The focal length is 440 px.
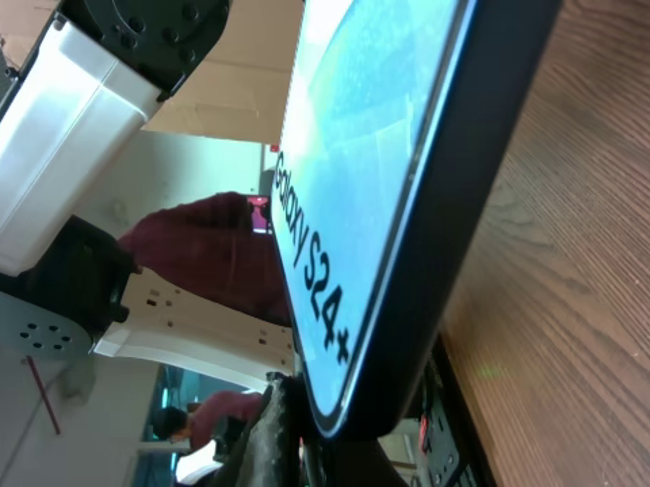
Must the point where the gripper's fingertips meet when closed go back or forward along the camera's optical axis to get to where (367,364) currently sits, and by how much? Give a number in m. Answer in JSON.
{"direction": "back", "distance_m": 0.039}

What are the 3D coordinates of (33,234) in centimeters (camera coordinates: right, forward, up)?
(-17.8, 26.5, 0.5)

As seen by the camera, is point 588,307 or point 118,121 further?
point 588,307

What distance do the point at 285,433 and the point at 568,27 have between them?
36.9 cm

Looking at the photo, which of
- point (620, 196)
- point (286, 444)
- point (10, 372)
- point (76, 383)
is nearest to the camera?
point (286, 444)

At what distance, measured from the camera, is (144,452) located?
305.6 centimetres

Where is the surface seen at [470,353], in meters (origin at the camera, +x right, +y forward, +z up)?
(0.144, 0.435, -0.109)

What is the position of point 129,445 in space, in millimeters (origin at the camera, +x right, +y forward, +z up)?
(-1376, 3068, -1424)

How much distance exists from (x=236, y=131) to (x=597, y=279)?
0.72 meters

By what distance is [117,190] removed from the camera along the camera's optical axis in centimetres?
347.8

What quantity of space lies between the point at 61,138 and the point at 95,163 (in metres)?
0.02

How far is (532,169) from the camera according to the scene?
1.167 feet

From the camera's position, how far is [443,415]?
443mm

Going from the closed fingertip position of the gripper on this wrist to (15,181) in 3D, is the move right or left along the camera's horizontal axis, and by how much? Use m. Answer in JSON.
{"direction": "left", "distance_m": 0.171}

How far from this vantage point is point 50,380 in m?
2.93

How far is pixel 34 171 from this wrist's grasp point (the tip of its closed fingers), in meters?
0.22

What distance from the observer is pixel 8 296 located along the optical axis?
0.28 metres

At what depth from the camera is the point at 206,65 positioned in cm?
79.5

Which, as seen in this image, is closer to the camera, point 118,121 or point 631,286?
point 118,121

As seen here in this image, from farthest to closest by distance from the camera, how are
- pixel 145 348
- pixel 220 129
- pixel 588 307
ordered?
pixel 220 129 → pixel 145 348 → pixel 588 307

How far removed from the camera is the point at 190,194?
355.2 centimetres

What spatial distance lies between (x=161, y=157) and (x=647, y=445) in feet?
11.91

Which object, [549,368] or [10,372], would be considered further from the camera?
[10,372]

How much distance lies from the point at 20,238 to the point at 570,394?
369 mm

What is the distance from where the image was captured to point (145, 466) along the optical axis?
3.01m

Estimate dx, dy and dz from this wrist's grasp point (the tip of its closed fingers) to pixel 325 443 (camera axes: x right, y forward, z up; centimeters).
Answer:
(0.1, -2.7, 0.4)

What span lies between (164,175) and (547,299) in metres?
3.53
